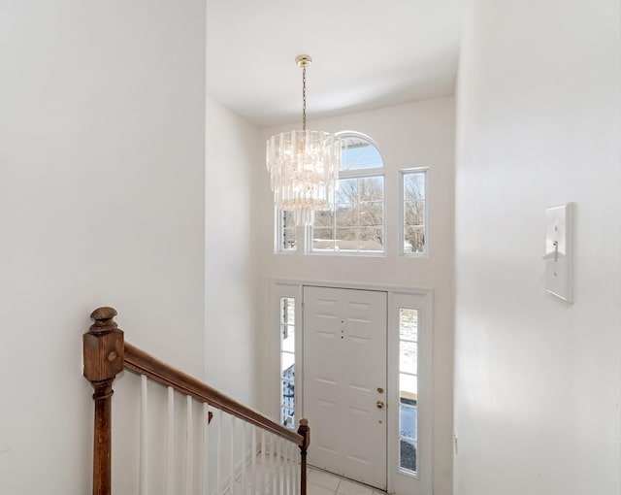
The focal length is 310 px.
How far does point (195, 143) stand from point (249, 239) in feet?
7.85

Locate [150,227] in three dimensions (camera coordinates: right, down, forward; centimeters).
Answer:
(-53, -7, 102)

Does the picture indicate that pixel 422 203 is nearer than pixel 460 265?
No

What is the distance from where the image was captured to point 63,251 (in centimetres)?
78

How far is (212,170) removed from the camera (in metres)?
3.00

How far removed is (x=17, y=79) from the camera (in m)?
0.69

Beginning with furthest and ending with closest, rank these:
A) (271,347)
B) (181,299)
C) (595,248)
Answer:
(271,347)
(181,299)
(595,248)

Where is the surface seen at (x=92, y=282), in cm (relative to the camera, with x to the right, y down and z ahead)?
(-60, 10, 85)

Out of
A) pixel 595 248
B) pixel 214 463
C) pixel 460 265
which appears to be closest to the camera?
pixel 595 248

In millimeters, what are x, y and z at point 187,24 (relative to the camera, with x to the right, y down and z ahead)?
(-464, -841, 1171)

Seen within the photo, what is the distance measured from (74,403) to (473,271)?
4.95 feet

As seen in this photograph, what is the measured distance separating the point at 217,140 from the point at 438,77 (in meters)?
2.06

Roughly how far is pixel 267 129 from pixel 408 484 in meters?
4.05

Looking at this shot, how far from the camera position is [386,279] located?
10.4 ft

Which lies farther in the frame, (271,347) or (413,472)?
(271,347)

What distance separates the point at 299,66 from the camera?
2.40m

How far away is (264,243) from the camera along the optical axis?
3.72 m

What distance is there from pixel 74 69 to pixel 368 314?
9.77 ft

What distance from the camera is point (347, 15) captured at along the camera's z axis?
1.87 m

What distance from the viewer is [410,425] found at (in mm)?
3080

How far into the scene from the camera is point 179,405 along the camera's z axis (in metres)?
1.11

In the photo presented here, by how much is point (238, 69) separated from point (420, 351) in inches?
118

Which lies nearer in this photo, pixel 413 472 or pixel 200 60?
pixel 200 60
